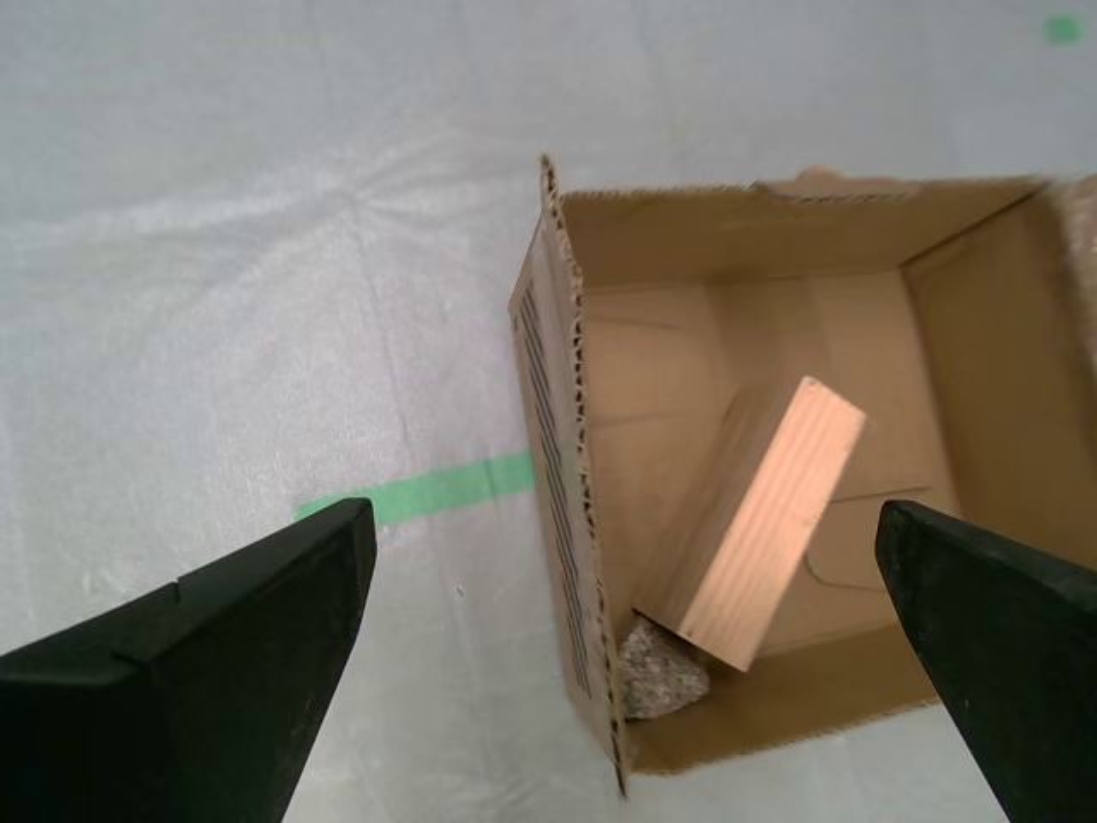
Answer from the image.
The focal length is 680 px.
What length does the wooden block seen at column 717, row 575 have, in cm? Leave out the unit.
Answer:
12.0
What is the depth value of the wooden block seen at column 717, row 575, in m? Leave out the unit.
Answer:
0.273
